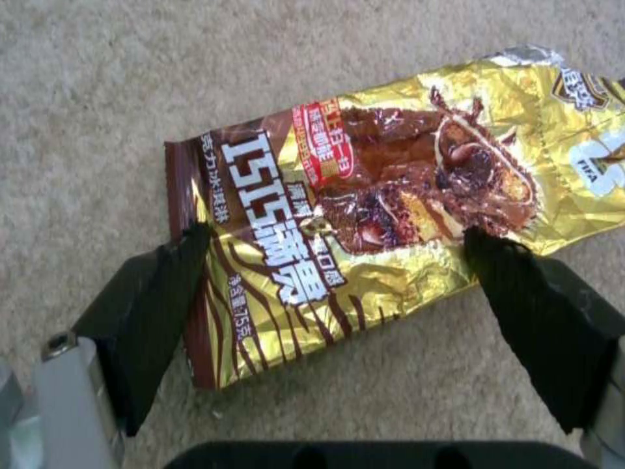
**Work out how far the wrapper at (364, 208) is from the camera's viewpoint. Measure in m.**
0.128m

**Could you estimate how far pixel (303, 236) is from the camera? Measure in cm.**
12.2cm

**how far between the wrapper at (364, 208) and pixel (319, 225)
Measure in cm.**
2.0cm

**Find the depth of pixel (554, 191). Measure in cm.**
13.8cm

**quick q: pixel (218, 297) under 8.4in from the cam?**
Yes

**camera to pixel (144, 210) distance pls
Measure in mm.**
133mm

